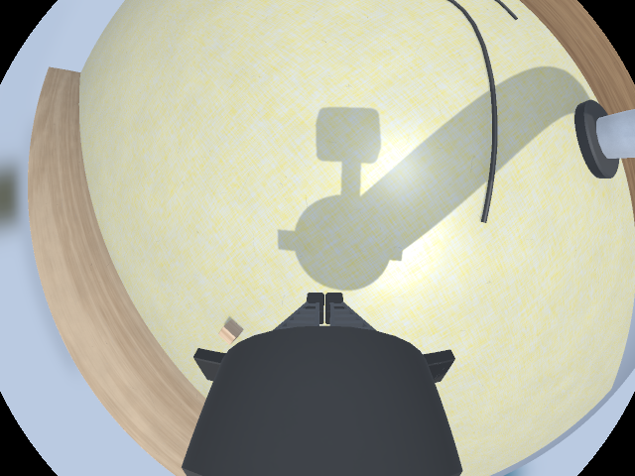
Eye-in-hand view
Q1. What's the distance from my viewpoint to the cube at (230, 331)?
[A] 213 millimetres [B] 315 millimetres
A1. A

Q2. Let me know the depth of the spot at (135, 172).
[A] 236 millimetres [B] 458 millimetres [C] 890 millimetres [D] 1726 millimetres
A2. A

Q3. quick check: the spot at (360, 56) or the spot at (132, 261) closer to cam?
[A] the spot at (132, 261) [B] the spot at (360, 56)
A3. B

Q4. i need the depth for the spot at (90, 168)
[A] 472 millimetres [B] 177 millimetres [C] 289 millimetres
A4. C

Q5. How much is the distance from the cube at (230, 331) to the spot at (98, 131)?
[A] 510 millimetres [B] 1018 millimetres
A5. A

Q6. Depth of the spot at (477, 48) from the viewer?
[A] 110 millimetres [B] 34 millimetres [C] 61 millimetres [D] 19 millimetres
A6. A

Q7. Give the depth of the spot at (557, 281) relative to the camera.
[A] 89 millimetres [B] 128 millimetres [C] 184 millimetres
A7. B

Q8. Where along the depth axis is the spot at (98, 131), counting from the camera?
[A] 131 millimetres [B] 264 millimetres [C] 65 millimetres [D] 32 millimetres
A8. B

